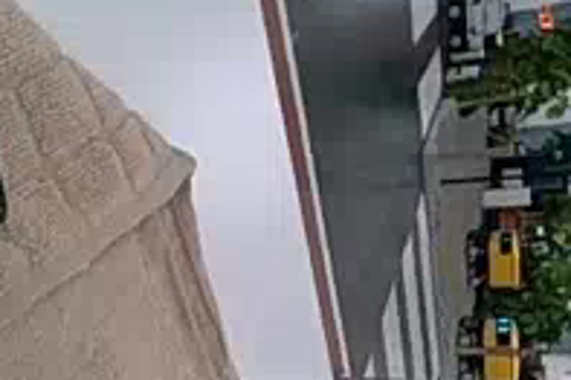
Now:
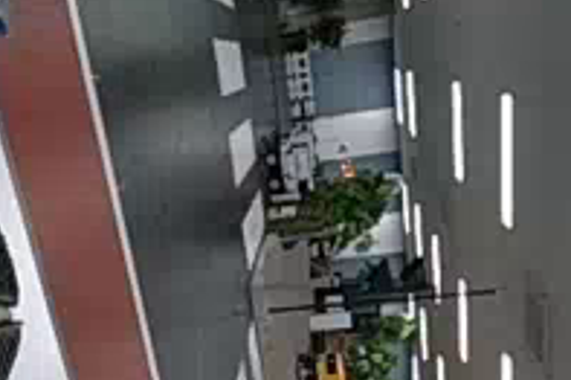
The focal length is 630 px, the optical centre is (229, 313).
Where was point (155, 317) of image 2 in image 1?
[324, 181]
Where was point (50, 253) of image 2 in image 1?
hidden
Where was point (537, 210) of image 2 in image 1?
out of view
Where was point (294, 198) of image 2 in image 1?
[477, 57]
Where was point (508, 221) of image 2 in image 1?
out of view
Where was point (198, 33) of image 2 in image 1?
out of view
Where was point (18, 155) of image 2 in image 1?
out of view
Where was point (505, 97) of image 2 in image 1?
out of view
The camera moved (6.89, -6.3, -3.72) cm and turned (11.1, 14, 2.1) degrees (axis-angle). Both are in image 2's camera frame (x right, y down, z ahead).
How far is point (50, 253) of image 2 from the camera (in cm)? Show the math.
In image 1: hidden, so can't triangulate
Depth ≈ 240.2 cm
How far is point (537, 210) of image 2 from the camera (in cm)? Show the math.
In image 1: out of view, so can't triangulate
Depth ≈ 533.0 cm
